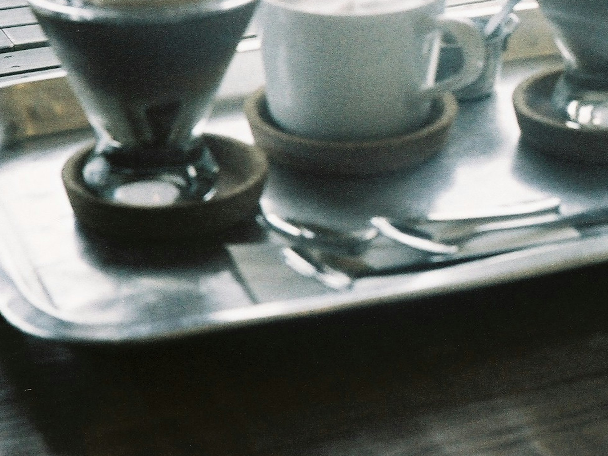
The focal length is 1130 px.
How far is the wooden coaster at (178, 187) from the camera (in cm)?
47.9
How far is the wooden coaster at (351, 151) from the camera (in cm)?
53.8
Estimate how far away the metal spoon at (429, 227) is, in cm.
48.0
